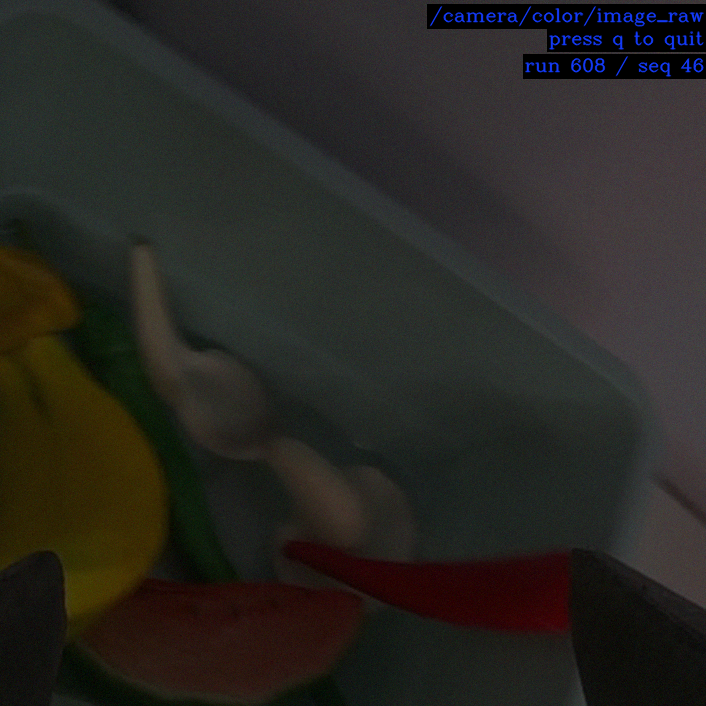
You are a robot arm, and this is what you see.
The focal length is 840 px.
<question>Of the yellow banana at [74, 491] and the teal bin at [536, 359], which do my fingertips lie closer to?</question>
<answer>yellow banana</answer>
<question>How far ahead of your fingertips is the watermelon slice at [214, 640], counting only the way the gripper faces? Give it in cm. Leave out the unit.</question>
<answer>8.7</answer>
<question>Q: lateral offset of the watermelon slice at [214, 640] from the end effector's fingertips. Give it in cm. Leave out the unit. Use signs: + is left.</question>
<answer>4.4</answer>
